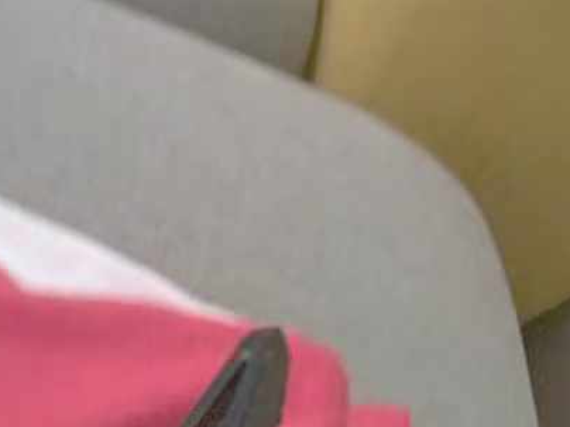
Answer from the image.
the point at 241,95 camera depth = 36.7cm
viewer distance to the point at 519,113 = 45.1cm
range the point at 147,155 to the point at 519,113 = 25.9cm
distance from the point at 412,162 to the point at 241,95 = 10.5cm
